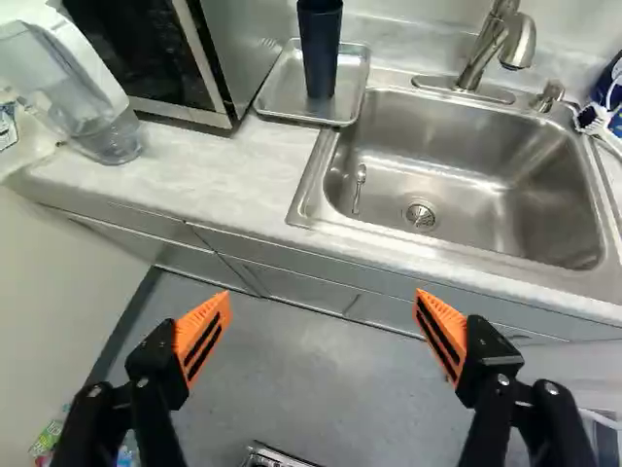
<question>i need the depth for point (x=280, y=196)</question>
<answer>17.5 inches</answer>
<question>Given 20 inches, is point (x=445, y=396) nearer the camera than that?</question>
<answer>No</answer>
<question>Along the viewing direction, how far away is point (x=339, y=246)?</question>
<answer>16.0 inches</answer>
